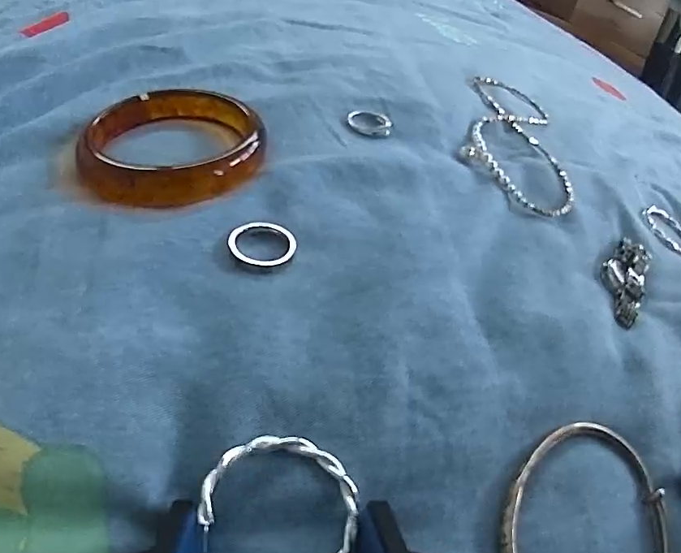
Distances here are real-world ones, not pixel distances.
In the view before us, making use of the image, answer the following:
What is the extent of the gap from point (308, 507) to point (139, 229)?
0.101 metres

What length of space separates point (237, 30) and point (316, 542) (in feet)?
0.978

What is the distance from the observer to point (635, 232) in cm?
22.7

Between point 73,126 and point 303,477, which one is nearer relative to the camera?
point 303,477

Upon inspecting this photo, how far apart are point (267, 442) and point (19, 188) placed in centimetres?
13.1

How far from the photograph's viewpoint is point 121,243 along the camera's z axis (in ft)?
0.477

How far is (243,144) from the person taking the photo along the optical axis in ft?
0.594

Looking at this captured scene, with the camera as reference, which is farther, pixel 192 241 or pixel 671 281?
pixel 671 281

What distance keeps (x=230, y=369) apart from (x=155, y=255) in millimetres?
47

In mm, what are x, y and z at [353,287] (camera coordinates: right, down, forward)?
(4, 3, 154)

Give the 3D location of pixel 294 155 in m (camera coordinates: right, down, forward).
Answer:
(-0.017, -0.049, 0.197)

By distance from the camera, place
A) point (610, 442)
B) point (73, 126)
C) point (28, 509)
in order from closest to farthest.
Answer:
point (28, 509), point (610, 442), point (73, 126)

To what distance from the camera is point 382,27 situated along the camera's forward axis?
0.369 meters

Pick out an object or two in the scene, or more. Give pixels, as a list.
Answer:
- twisted silver bangle (279, 515)

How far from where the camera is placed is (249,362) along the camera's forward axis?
5.00 inches

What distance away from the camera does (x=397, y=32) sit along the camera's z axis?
36.7 cm

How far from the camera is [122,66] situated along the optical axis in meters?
0.231

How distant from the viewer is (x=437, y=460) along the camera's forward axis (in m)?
0.122
